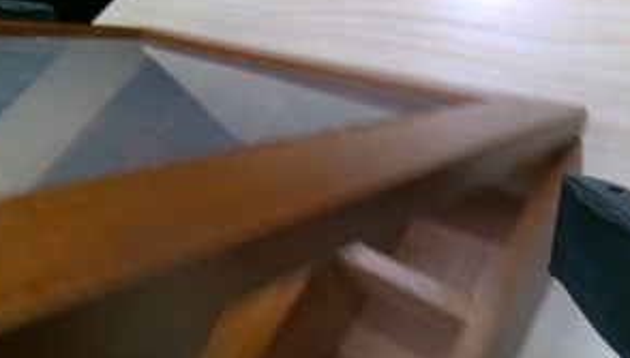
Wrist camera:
Input: How far off is point <451, 236> from whoever took this picture in metres? Return JSON.
Output: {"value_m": 0.194}
Input: distance from camera to point <22, 28> in metres? Return JSON.
Output: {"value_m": 0.268}
Input: Give me the direct distance from point <573, 33> to point <451, 236>. Measure in metres. Return JSON.
Output: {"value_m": 0.132}
Input: Estimate the distance between the camera and point <573, 33>. Measure in metres. Return JSON.
Output: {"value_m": 0.231}
Input: Say the depth of point <609, 245>. Measure in metres. Return JSON.
Output: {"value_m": 0.083}
Input: Please tell me the depth of point <157, 1> as seen from the camera. Measure in metres. Return JSON.
Output: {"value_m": 0.480}
Input: how far between point <22, 28> and point <609, 245>
Measure in metres. Return JSON.
Output: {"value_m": 0.300}
Input: Can you tell how far point <279, 37> is from the camera in metres? Return JSON.
Output: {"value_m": 0.347}
